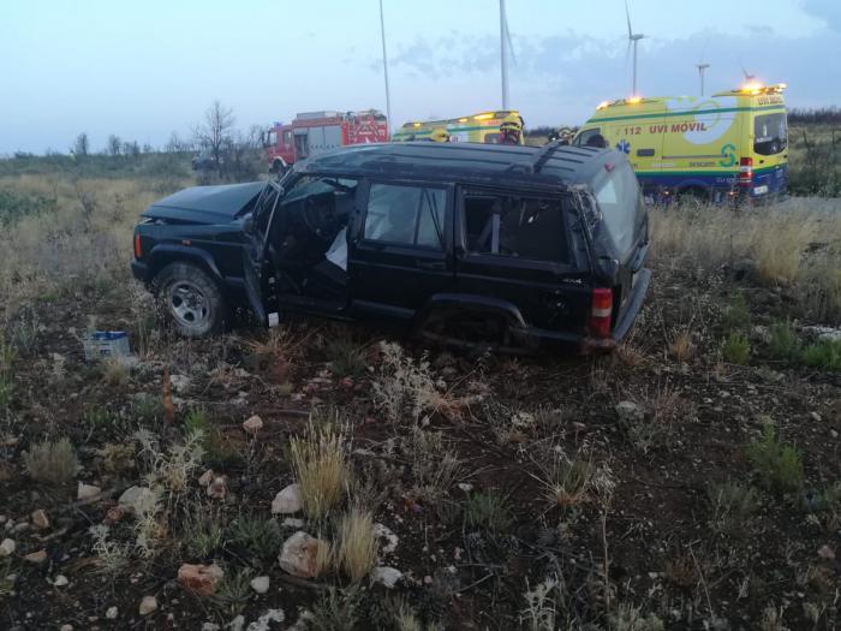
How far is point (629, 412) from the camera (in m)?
4.324
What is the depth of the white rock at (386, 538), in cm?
324.8
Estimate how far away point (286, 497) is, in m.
3.438
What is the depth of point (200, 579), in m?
2.877
